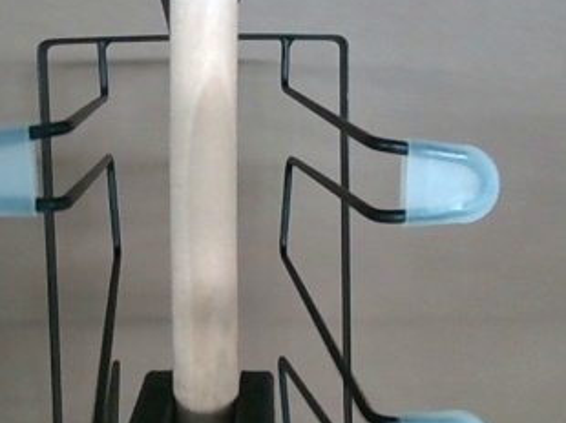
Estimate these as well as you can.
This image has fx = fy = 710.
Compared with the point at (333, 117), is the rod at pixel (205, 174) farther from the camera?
no
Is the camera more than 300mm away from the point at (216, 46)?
no
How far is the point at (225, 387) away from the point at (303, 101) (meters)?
That's roughly 0.264m.
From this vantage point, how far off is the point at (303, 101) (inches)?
Roughly 15.3in from the viewpoint.
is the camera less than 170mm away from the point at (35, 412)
no
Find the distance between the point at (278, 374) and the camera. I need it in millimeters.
Roughly 432mm from the viewpoint.
